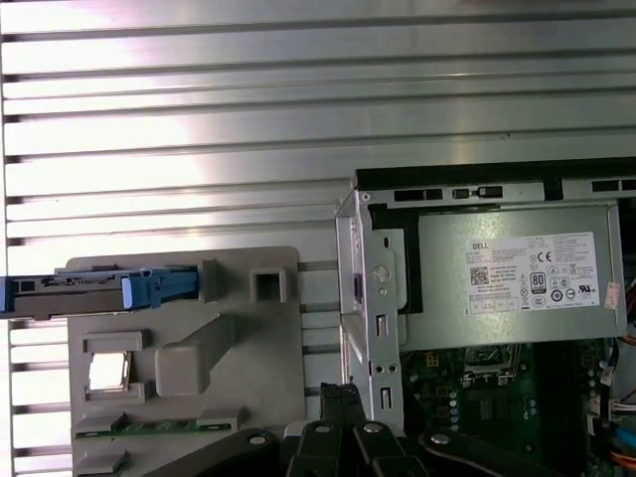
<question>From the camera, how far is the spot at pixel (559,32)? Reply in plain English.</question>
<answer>The spot at pixel (559,32) sits about 0.389 m away.</answer>
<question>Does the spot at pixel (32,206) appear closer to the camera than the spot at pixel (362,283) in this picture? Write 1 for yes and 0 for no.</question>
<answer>0</answer>
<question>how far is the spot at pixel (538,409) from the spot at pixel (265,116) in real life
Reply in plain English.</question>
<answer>Looks like 0.375 m.</answer>
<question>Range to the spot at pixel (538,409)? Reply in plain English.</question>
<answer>About 0.358 m from the camera.</answer>
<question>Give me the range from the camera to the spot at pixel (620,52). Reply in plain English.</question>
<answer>Close to 0.390 m.</answer>
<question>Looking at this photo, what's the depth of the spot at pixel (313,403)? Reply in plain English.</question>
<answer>Depth: 0.371 m.</answer>
